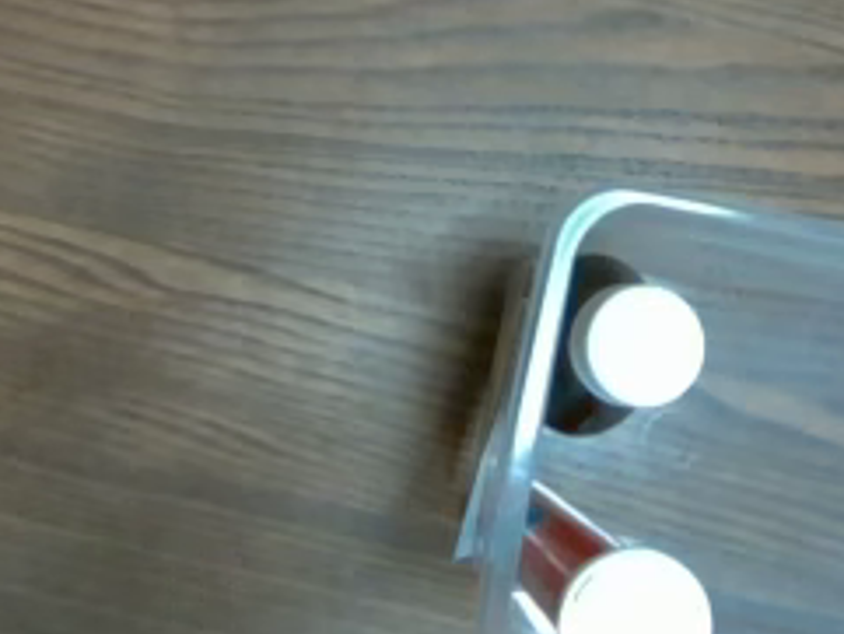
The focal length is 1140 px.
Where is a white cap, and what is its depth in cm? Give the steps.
Position in the image: (639, 607)
Edge pixels: (558, 628), (709, 628)
Span in pixels = 709 - 558 = 151 px
Real span ≈ 3.3 cm
Distance = focal length * real span / span in pixels = 1140 * 3.3 / 151 = 24.9 cm
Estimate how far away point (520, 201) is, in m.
0.39
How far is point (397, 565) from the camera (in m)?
0.38
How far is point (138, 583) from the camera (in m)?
0.38
